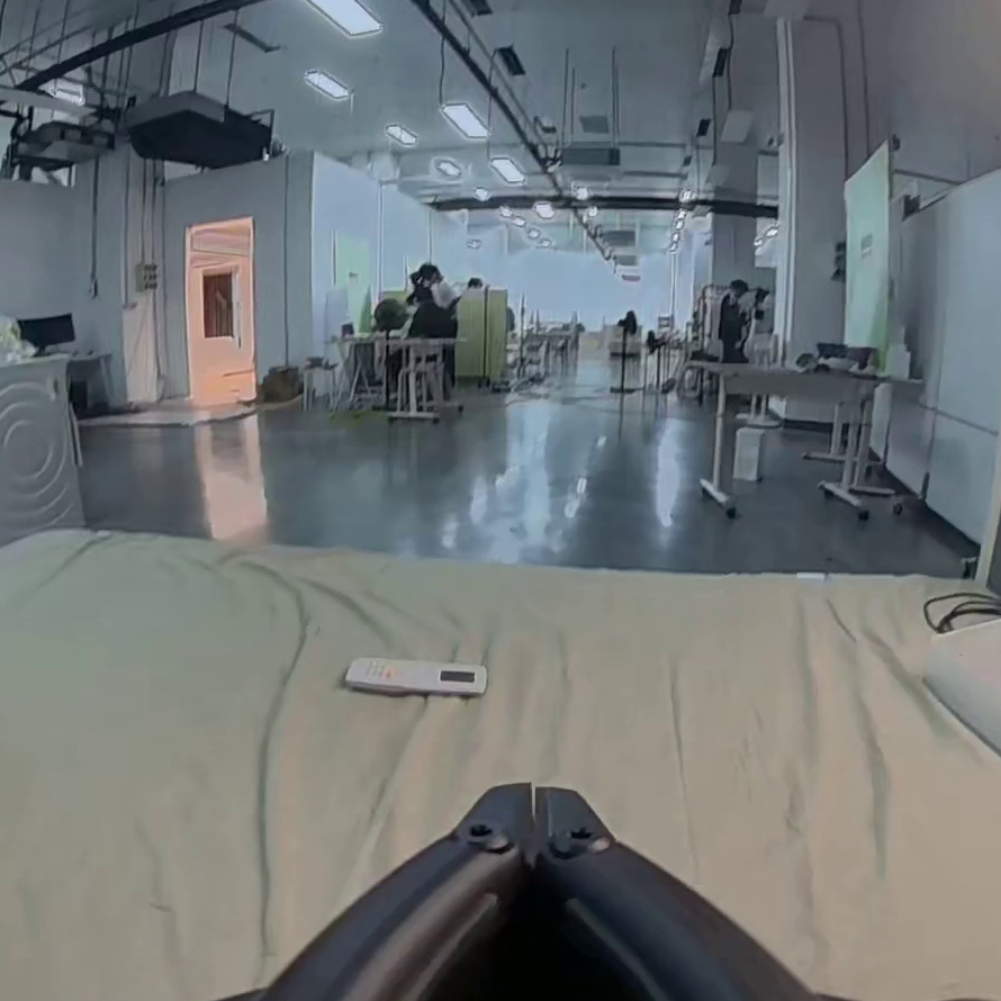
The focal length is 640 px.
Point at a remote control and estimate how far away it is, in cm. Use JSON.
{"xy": [373, 672], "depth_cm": 70.7}
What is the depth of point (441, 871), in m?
0.08
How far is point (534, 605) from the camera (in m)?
0.91
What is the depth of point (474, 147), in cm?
676.3
